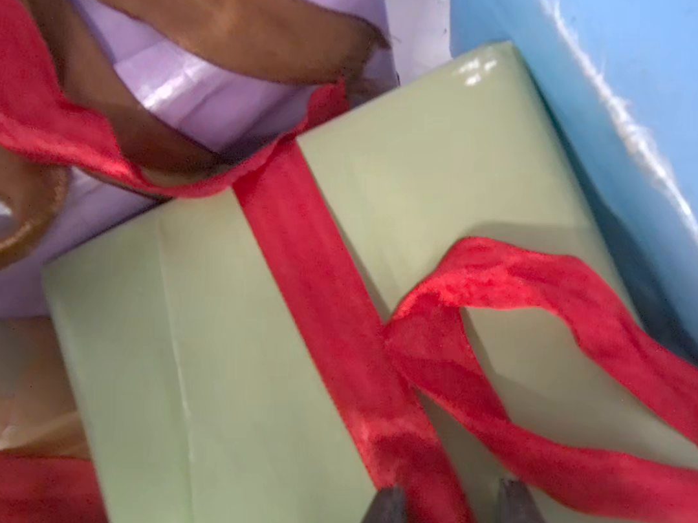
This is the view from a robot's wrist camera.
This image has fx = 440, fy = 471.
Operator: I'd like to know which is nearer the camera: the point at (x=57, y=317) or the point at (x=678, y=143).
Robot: point at (x=678, y=143)
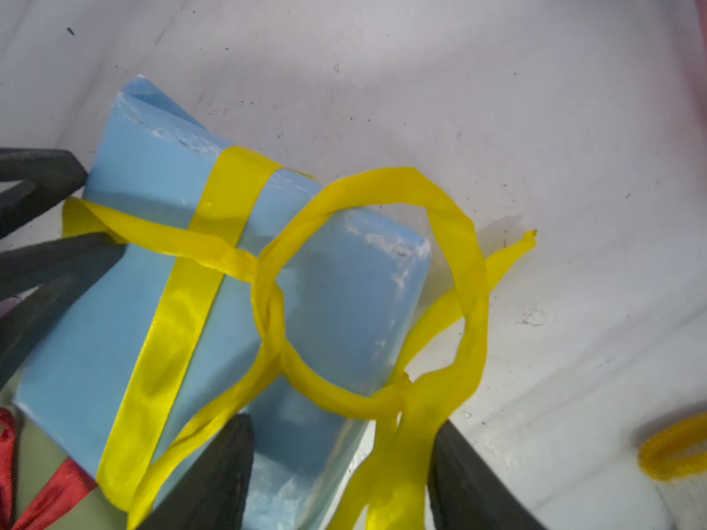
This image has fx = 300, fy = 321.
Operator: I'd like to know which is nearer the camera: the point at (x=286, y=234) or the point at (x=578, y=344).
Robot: point at (x=286, y=234)
